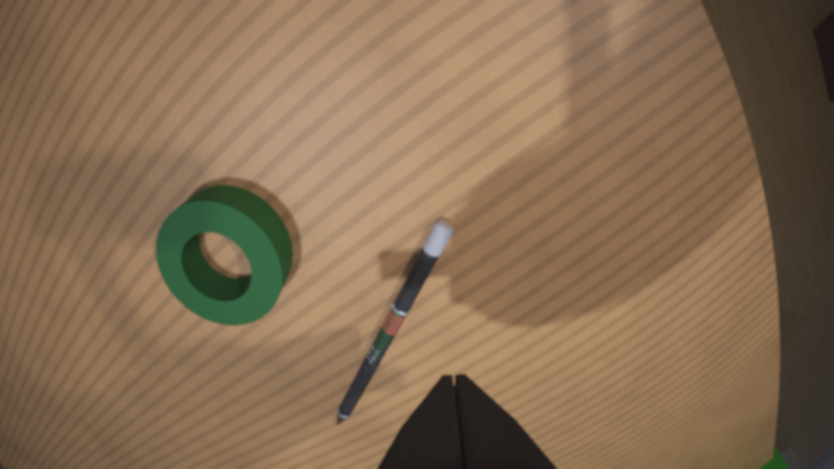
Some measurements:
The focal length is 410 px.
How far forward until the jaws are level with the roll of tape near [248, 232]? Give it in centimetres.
3.9 cm.
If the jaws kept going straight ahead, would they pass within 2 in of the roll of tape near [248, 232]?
Nope.
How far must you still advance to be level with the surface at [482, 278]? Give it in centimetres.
6.2 cm.
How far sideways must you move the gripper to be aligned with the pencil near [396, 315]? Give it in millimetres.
20 mm left.
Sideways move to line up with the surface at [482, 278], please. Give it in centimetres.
1.8 cm right.
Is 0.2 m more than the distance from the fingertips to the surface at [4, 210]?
Nope.
